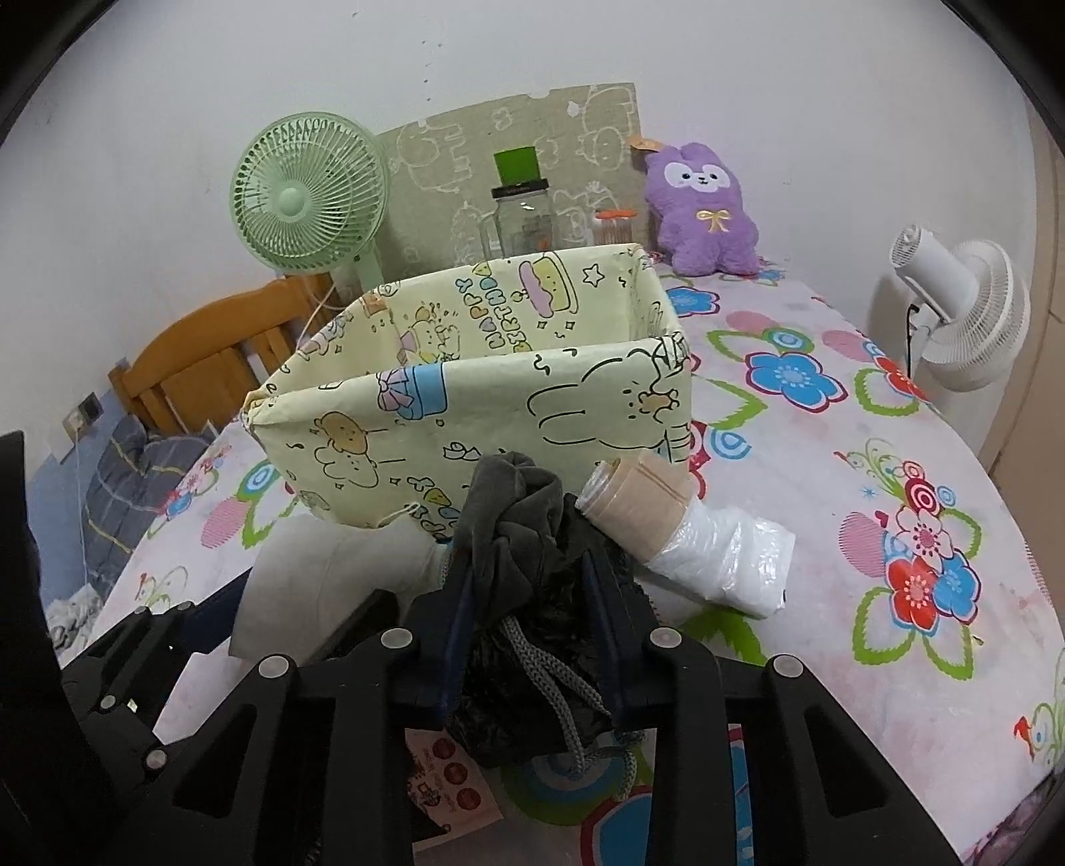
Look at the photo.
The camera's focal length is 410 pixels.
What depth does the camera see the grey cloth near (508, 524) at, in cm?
Roughly 11.7 centimeters.

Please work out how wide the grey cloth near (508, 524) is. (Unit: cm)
Roughly 3.3 centimeters.

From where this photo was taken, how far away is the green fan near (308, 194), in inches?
Roughly 13.3 inches.

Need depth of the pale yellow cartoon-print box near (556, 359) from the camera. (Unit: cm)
Roughly 12.5 centimeters.

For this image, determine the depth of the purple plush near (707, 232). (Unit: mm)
Roughly 408 millimeters.

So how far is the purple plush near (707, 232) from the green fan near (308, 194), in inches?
Roughly 18.4 inches.

